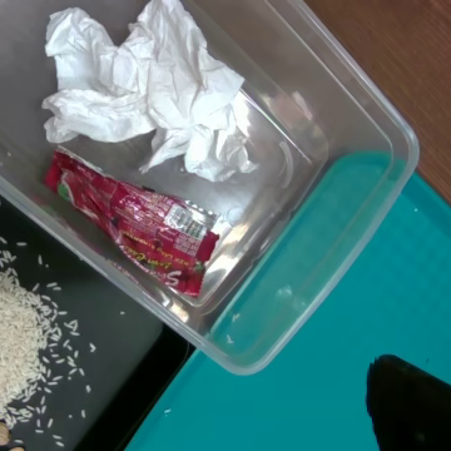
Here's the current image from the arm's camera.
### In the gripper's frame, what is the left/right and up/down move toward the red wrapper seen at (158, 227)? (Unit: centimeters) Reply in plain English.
In the tool frame, pointing the fingers straight at the red wrapper seen at (158, 227) calls for a shift of 1.3 centimeters left and 6.2 centimeters down.

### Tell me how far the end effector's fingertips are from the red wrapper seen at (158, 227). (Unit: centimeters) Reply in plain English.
The separation between the fingertips and the red wrapper seen at (158, 227) measures 21.3 centimeters.

